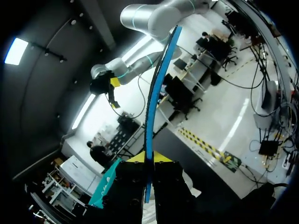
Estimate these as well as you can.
**Question:** How much distance lies between the insole @ (154, 94) and the spot at pixel (180, 103), point to point (metres)? Answer in JSON.
**Answer:** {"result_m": 2.56}

**Question:** closer one? the insole @ (154, 94) / the spot at pixel (127, 54)
Answer in JSON.
**Answer:** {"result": "insole @ (154, 94)"}

**Question:** Is the spot at pixel (230, 137) nearer than 0.5 m to the camera or not? Answer in JSON.
**Answer:** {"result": false}

